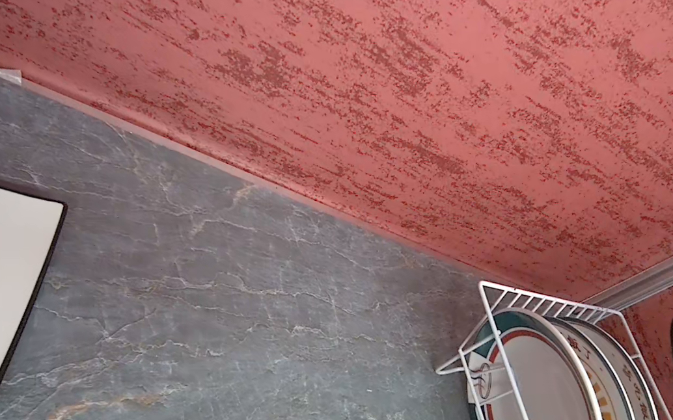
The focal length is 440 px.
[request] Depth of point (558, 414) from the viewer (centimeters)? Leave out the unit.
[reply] 39.3
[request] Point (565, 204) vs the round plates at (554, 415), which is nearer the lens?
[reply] round plates at (554, 415)
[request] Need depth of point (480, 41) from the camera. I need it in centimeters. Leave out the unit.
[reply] 44.0
